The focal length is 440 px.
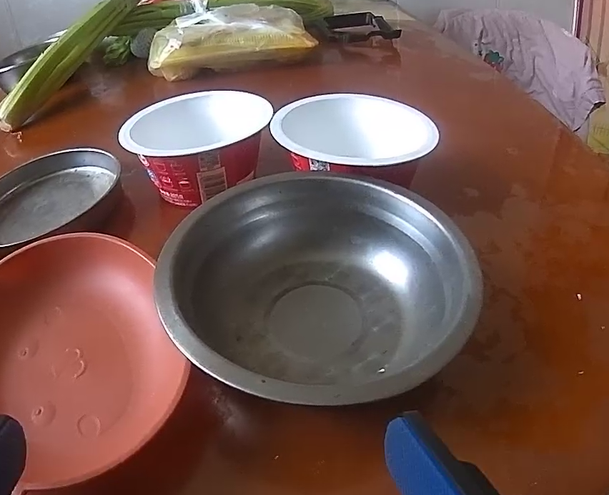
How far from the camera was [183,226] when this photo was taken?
0.699 ft

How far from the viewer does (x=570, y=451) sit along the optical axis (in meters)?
0.163

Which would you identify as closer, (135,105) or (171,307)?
(171,307)

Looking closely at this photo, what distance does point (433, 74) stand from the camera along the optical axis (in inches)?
20.80

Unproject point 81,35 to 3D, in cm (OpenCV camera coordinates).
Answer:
(-29.2, -30.8, 50.5)

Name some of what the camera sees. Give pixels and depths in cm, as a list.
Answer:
- steel bowl (317,285): 23.9 cm
- orange plate (63,356): 19.4 cm

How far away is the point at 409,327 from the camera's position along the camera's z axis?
8.42 inches

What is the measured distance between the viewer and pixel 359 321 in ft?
0.724

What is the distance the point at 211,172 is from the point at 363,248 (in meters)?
0.108

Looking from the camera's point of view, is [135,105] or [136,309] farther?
[135,105]

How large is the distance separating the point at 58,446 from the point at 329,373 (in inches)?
5.05

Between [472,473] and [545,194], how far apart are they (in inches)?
11.86

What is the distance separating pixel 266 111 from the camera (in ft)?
0.974

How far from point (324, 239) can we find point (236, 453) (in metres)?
0.128

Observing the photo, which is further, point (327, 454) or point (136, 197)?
point (136, 197)

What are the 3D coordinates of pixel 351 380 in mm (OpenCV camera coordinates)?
(23, 60, 194)

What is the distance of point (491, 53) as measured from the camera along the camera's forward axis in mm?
1193

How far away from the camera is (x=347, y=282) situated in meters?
0.240
